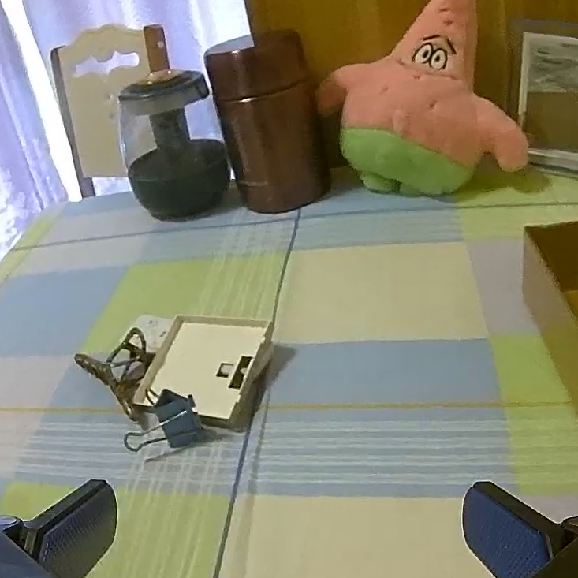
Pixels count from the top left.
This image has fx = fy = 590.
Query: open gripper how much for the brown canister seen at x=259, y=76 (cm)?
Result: Probably around 10.4 cm.
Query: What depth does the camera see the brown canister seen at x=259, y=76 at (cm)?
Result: 57.0 cm, roughly.
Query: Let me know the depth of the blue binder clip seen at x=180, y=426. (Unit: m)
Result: It's roughly 0.390 m from the lens.
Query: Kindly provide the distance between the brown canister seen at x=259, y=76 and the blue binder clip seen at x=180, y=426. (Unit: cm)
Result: Around 38.1 cm.
